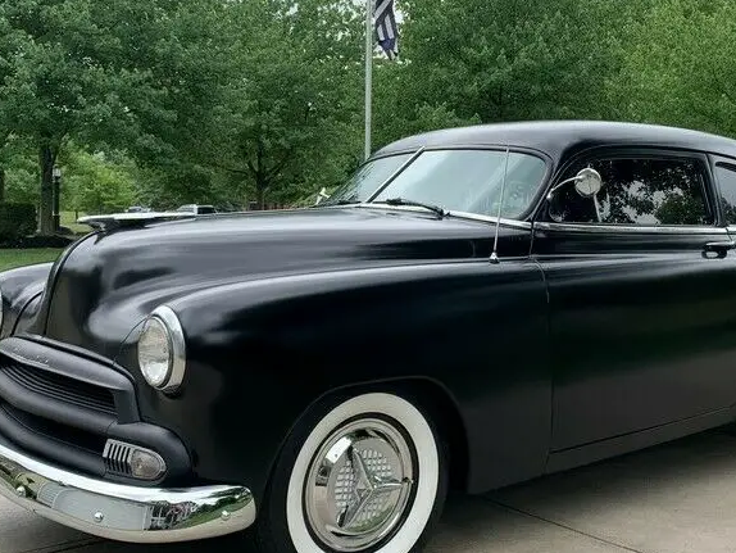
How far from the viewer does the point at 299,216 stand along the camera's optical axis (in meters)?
3.98

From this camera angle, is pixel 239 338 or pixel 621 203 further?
pixel 621 203

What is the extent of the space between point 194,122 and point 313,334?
20.6m

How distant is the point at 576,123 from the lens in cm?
423

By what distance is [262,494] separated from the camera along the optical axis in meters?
2.99

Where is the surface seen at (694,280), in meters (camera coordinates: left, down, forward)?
(-1.41, 0.02, 4.18)

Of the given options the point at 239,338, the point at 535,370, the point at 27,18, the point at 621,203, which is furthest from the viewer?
the point at 27,18

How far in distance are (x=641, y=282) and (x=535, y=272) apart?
0.58 metres

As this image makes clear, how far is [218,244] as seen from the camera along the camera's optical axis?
3546mm

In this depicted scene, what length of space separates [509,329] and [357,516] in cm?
84

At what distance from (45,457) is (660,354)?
2.37 m

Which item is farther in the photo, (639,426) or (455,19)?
(455,19)

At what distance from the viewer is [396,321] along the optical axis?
126 inches

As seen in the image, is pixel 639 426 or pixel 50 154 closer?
pixel 639 426

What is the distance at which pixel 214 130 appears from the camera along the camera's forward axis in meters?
23.3

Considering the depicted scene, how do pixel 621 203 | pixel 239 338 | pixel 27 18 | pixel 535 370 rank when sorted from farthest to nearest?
1. pixel 27 18
2. pixel 621 203
3. pixel 535 370
4. pixel 239 338

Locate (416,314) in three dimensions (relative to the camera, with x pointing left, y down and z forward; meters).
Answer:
(-0.16, 0.13, 3.26)

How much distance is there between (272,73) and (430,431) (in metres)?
24.8

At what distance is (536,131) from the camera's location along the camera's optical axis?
4.12m

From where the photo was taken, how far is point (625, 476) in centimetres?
459

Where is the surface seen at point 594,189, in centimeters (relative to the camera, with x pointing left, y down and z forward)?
(-91, -35, 390)

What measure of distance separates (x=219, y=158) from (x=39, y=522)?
2580 cm

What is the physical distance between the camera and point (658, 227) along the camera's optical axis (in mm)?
4254
